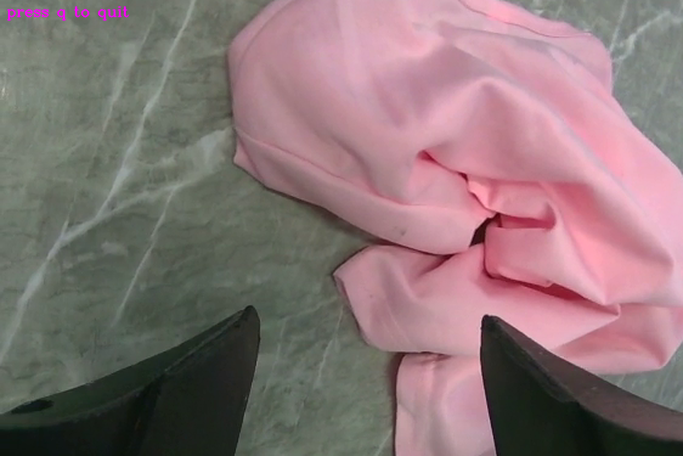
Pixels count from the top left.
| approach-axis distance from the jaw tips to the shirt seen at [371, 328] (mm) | 54 |
